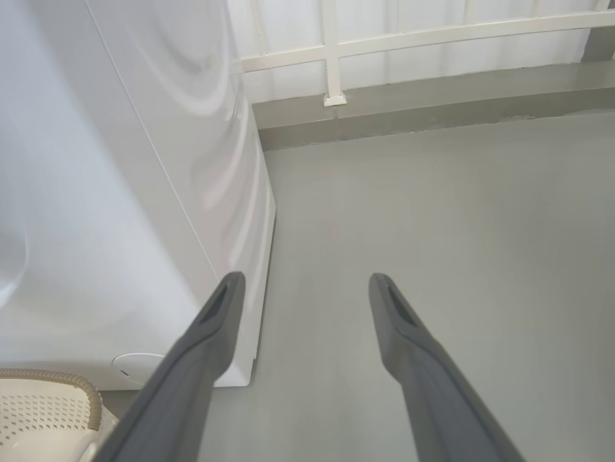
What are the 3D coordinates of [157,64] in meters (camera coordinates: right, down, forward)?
(-0.128, -0.142, 0.272)

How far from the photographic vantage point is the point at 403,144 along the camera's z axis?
3.154 feet

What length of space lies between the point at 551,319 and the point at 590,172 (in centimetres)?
47.2

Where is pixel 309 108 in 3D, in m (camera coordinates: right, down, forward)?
(0.005, -0.413, 1.101)

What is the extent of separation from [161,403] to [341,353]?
452 mm

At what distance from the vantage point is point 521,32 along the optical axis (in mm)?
960

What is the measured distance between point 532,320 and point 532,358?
0.222ft

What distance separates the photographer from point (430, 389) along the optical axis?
2.63 inches

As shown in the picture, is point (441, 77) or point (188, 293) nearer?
point (188, 293)

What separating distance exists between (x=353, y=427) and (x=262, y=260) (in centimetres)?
31.4

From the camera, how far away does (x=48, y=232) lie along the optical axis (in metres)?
0.239

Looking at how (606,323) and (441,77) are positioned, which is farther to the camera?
(441,77)

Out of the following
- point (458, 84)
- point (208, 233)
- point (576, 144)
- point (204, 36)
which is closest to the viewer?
point (208, 233)

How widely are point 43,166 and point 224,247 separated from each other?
8.27 inches

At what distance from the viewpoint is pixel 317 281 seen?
1.953 ft

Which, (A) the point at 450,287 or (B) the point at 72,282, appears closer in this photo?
(B) the point at 72,282

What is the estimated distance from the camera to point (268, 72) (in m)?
1.118

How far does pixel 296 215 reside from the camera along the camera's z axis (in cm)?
76.1

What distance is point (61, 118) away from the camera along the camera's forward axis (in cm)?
18.4

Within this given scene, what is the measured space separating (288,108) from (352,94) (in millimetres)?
229

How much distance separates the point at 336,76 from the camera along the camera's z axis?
105.0 centimetres

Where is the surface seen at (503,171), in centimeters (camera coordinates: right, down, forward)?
(47.8, -14.6, 79.0)

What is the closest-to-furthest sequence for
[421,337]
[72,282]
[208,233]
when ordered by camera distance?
1. [421,337]
2. [72,282]
3. [208,233]
